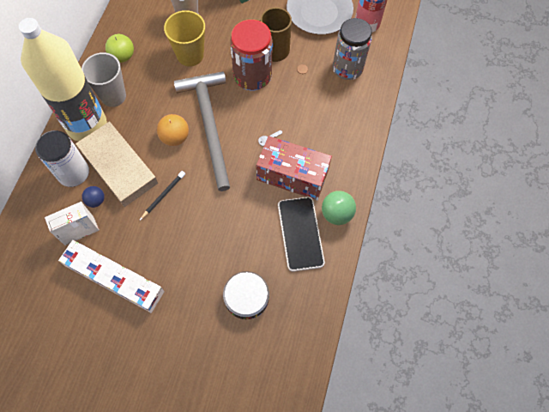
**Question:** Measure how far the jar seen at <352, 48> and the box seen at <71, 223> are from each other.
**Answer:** approx. 0.648 m

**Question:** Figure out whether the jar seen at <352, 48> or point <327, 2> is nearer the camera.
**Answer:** the jar seen at <352, 48>

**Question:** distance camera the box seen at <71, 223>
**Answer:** approx. 1.008 m

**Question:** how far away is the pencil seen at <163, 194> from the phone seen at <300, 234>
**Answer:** approx. 0.288 m

